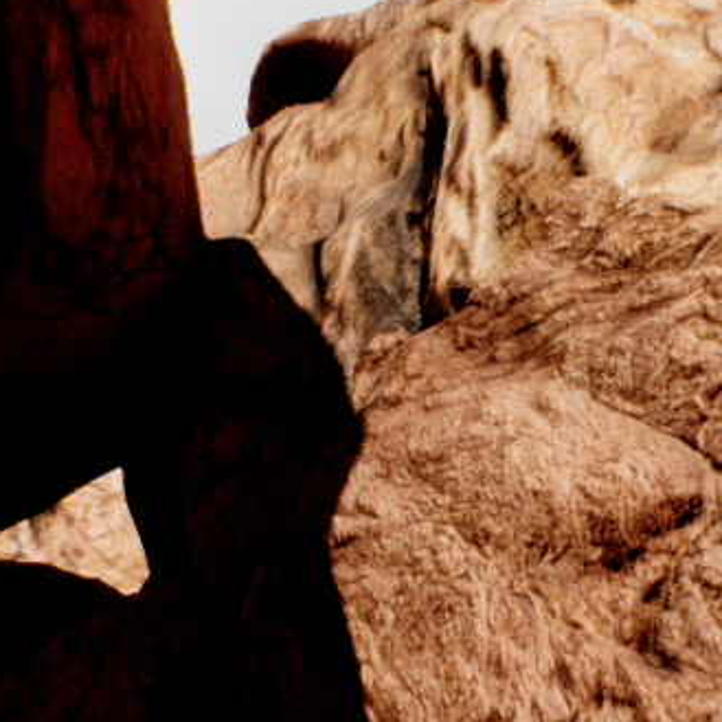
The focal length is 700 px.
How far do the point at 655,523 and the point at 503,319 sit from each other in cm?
221

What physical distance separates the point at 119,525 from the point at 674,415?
32239 mm

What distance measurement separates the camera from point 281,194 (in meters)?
9.82

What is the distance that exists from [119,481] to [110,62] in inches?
1245

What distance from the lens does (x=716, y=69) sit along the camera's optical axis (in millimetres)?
7760

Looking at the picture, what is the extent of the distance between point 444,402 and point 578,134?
2.92 meters

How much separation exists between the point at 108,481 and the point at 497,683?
34.2 m

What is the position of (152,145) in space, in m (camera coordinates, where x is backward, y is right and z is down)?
(-7.00, -1.90, -1.92)

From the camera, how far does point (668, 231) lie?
16.7 ft

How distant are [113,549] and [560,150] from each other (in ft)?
97.1

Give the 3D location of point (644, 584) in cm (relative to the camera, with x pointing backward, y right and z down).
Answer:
(-361, 155, 123)

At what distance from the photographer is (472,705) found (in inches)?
130

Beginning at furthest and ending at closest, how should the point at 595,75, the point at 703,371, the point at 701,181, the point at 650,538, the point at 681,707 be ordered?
the point at 595,75 → the point at 701,181 → the point at 703,371 → the point at 650,538 → the point at 681,707

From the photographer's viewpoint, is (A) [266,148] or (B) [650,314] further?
(A) [266,148]

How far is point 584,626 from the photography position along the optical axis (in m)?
3.49

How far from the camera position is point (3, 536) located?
2881 centimetres

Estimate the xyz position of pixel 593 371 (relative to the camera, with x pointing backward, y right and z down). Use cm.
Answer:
(-435, 147, 9)

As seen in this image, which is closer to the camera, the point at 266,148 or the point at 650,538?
the point at 650,538

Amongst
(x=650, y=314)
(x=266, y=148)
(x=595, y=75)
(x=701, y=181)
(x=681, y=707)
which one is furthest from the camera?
(x=266, y=148)

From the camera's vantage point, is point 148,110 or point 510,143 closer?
point 510,143

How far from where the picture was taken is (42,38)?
18.7ft

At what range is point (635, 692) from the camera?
3.29 m

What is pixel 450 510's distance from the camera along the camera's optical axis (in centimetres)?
401
